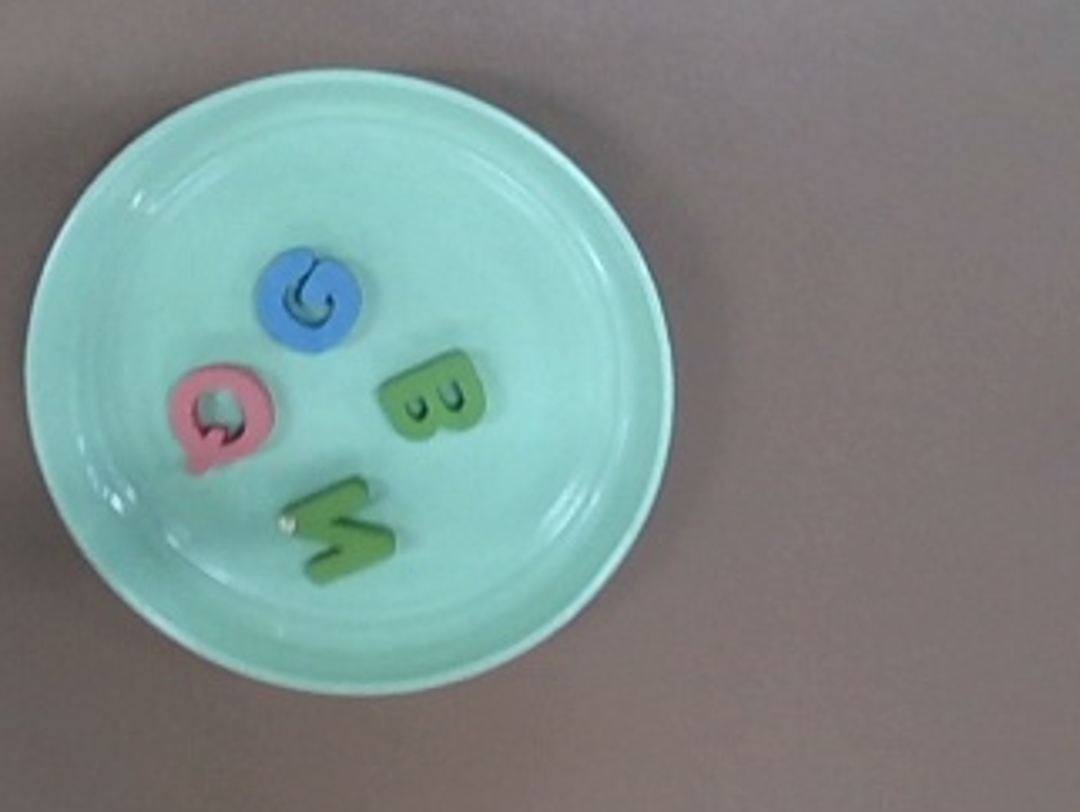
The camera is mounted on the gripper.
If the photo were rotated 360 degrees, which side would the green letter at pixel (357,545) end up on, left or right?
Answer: Left
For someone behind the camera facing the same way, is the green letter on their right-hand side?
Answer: No
